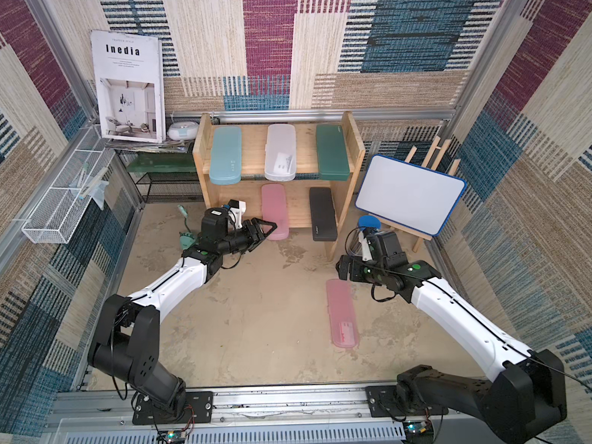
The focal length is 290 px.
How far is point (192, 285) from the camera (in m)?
0.598
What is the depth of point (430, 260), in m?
1.046
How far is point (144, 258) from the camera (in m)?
1.048
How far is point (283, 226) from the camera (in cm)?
84.0
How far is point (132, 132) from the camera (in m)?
0.839
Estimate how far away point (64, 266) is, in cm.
81.4
